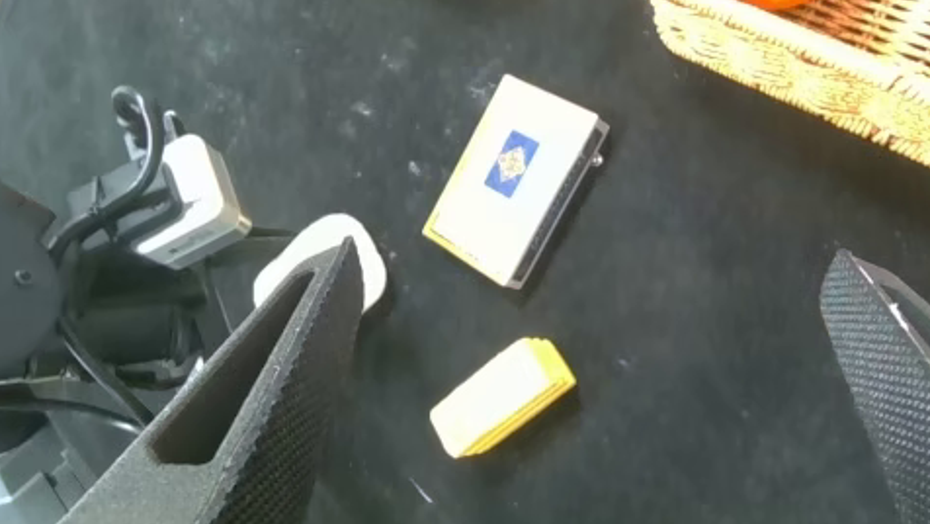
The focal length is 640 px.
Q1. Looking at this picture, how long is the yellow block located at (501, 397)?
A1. 7.2 cm

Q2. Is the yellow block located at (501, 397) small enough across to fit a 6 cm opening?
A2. yes

